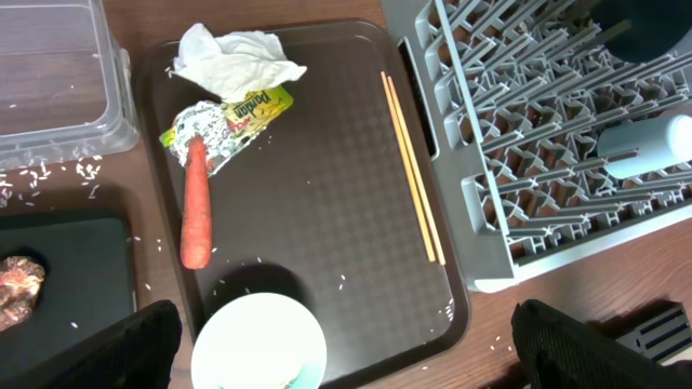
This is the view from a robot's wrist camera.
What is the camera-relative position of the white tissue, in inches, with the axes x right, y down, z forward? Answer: (-4.7, -5.4, 14.5)
